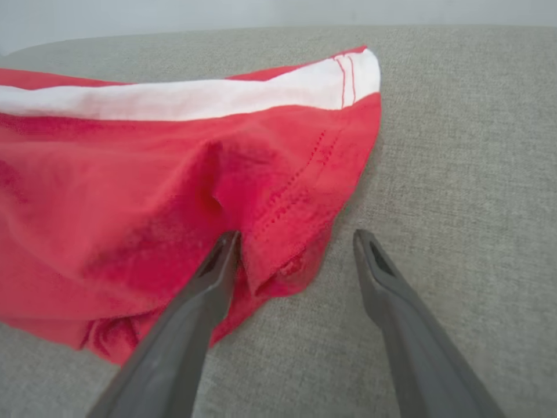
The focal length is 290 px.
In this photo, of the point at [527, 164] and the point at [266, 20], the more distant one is the point at [266, 20].
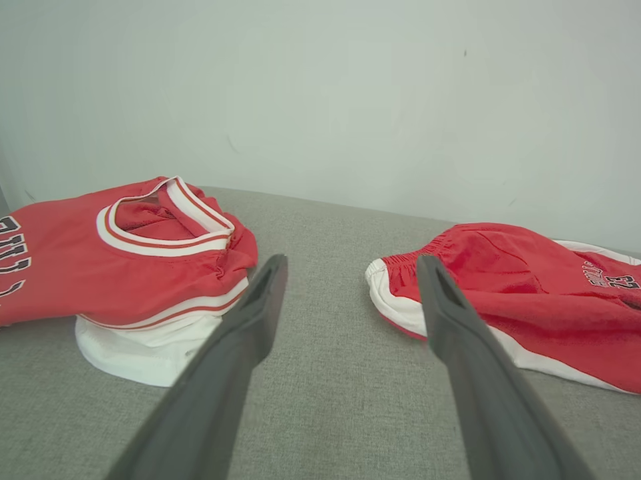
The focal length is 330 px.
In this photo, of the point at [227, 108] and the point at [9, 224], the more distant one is the point at [227, 108].
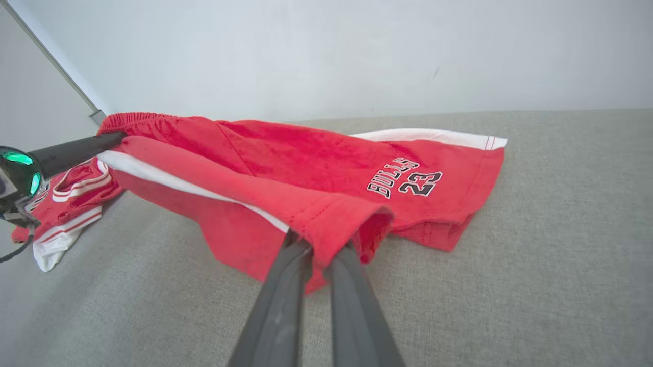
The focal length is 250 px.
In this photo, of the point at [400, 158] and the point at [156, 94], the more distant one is the point at [156, 94].
